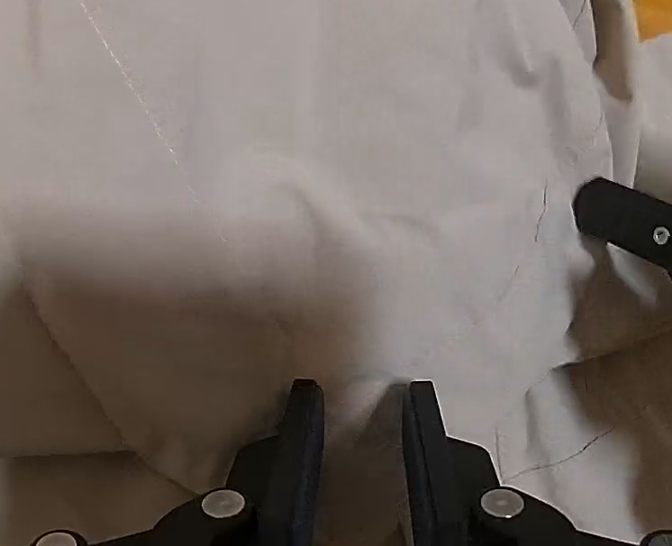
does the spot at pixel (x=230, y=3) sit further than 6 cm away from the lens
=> Yes.
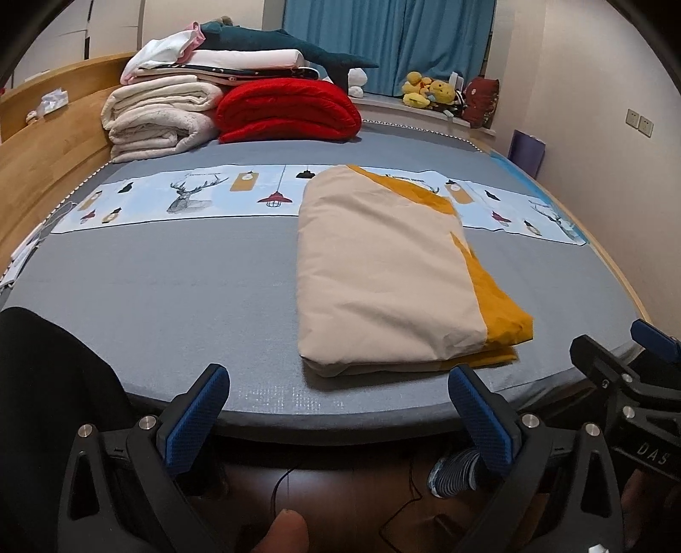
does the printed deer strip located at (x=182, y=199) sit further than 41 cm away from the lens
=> Yes.
